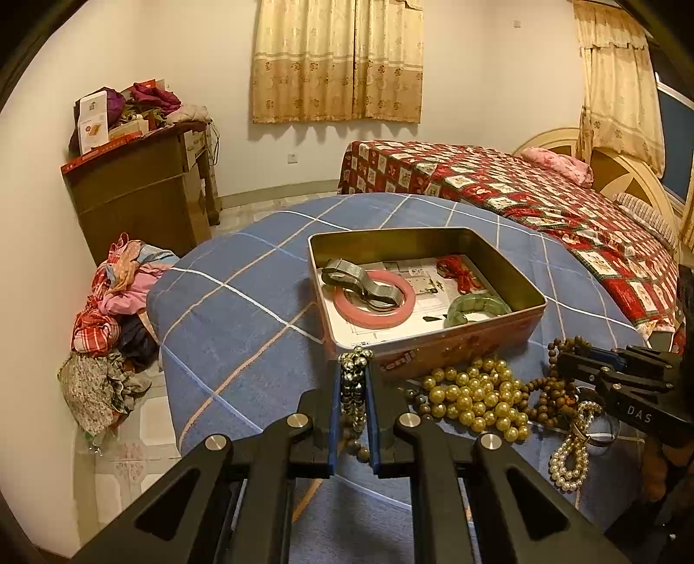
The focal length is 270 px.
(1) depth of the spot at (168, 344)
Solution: The camera is 0.19 m from the spot at (168, 344).
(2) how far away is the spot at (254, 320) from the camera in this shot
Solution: Roughly 0.22 m.
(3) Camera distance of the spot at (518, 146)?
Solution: Estimated at 1.99 m.
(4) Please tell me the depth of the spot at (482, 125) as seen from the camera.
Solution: Approximately 2.28 m.
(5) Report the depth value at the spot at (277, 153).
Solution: Estimated at 1.94 m.
